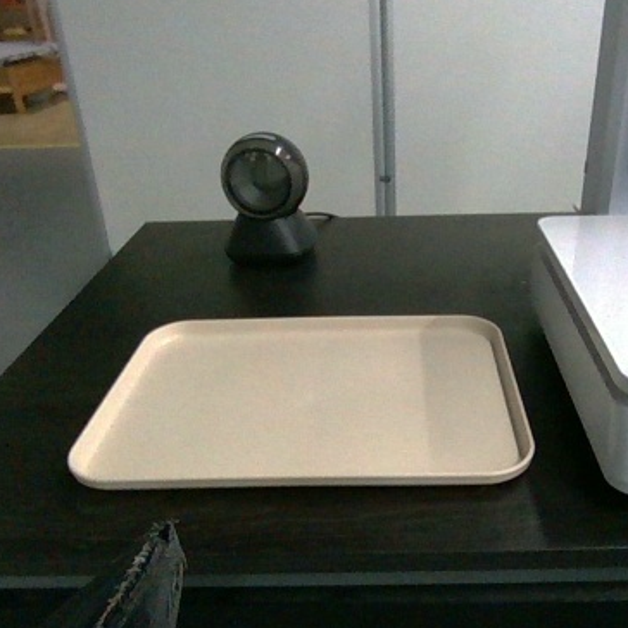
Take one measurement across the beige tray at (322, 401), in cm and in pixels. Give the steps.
Physical size ≈ 30.0 cm
Endpoints: (100, 404), (519, 399)
Size in pixels = sqrt((519 - 100)^2 + (404 - 399)^2) = 419 px
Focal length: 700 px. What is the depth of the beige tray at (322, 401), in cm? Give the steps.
Depth = focal length * physical size / size in pixels = 700 * 30.0 / 419 = 50.1 cm
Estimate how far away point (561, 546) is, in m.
0.384
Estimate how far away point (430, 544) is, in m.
0.390
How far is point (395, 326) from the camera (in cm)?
60.7
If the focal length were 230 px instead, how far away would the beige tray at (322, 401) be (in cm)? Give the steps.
Depth = focal length * physical size / size in pixels = 230 * 30.0 / 419 = 16.5 cm
